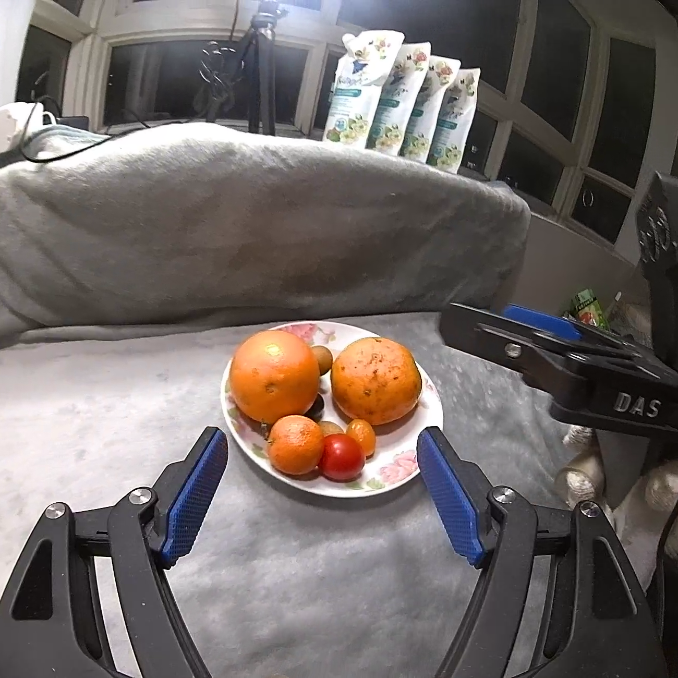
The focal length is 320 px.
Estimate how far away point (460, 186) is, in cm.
33.1
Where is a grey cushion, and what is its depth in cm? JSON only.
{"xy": [205, 225], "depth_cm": 25.3}
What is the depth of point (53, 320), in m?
0.256
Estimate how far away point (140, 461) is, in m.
0.198
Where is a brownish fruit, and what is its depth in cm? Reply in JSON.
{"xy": [376, 377], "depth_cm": 23.4}
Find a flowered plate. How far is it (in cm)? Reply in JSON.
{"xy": [394, 464], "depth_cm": 21.6}
